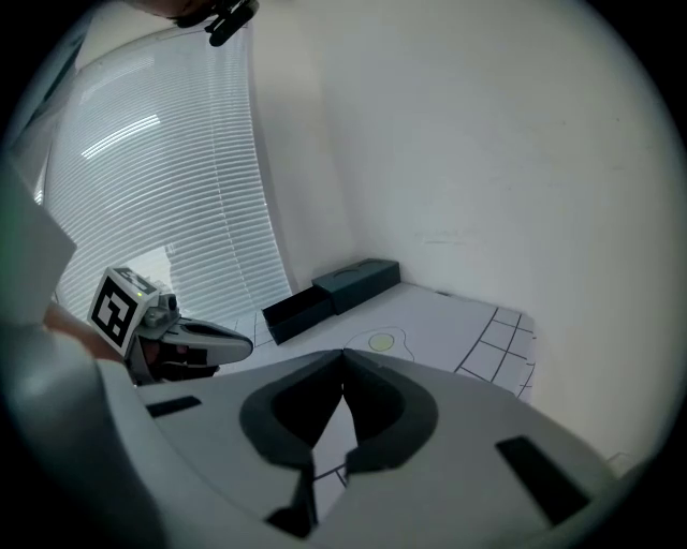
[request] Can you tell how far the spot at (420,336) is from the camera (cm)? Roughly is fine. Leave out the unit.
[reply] 25
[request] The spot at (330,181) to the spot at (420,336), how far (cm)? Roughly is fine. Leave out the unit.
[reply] 57
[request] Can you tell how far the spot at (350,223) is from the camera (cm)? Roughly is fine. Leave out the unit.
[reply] 60
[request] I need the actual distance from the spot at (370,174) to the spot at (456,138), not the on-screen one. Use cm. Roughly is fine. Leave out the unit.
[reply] 26
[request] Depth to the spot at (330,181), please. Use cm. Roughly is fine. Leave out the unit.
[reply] 55
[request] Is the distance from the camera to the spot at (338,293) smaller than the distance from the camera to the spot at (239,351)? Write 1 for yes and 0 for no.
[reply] 0
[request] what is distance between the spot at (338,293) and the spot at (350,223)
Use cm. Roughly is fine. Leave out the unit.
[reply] 33
